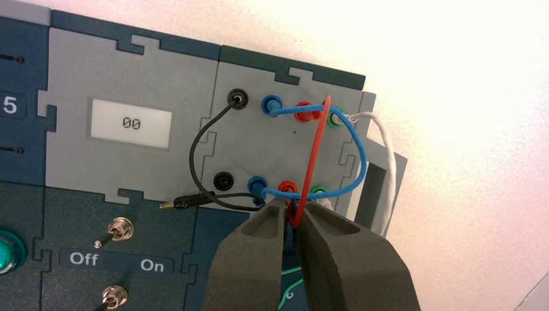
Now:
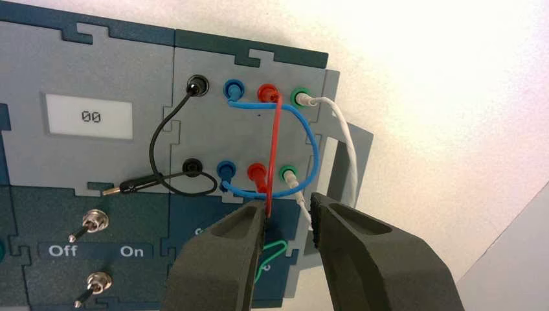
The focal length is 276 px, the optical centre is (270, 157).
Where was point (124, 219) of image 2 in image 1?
[149, 230]
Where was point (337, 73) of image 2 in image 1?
[373, 95]
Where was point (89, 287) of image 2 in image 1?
[104, 301]
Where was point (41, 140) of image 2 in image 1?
[81, 143]
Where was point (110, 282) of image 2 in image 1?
[126, 297]
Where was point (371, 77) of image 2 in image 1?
[400, 106]
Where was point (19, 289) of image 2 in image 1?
[34, 298]
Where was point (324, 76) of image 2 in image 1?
[360, 97]
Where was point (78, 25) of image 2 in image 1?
[133, 37]
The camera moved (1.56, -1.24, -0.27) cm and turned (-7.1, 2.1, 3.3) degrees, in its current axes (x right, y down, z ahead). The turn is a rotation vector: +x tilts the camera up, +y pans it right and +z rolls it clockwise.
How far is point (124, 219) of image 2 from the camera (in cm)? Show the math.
Same point in image 1: (149, 230)
Lens distortion: small
Without the rotation = (149, 230) rotated by (7.1, -2.1, -3.3) degrees = (144, 202)
Shift in x = 144 - 124 = 20 px
Pixels from centre = 144 - 270 = -126 px
Depth = (focal length · move right - pixels from centre · move ahead) / shift = (276 · 1.56 - (-126) · (-0.27)) / 20 = (430.56 - 34.02) / 20 = 396.54 / 20 = 19.8 cm
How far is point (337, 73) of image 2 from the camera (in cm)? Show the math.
Same point in image 1: (373, 95)
Lens distortion: small
Without the rotation = (373, 95) rotated by (7.1, -2.1, -3.3) degrees = (360, 53)
Shift in x = 360 - 337 = 23 px
Pixels from centre = 360 - 270 = 90 px
Depth = (focal length · move right - pixels from centre · move ahead) / shift = (276 · 1.56 - 90 · (-0.27)) / 23 = (430.56 - (-24.3)) / 23 = 454.86 / 23 = 19.8 cm
